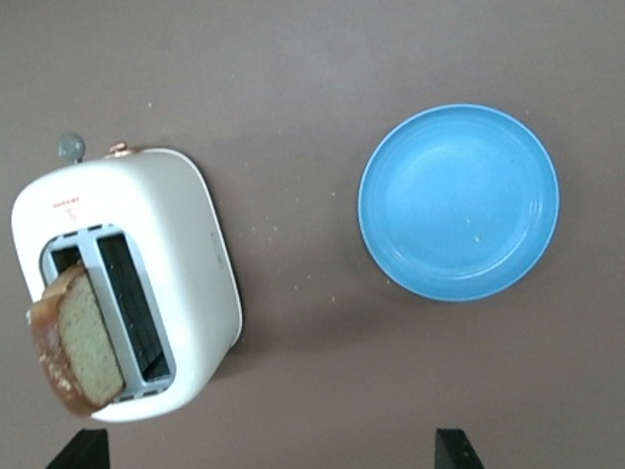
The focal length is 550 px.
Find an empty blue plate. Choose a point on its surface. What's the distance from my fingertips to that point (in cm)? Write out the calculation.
Where the fingertips would meet: at (275, 440), depth ~ 16.4 cm
Empty blue plate: at (459, 201), depth ~ 57.0 cm
Ahead = object depth - fingertip depth = 57.0 - 16.4 = 40.6 cm
Right of the fingertips ~ 16.5 cm
Down from the fingertips ~ -9.3 cm
Total distance = sqrt(ahead**2 + right**2 + down**2) = sqrt(40.6**2 + 16.5**2 + (-9.3)**2) = 44.8 cm
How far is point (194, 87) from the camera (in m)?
0.58
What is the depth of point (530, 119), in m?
0.56
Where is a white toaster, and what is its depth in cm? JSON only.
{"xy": [184, 254], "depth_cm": 47.2}
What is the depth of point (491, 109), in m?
0.53
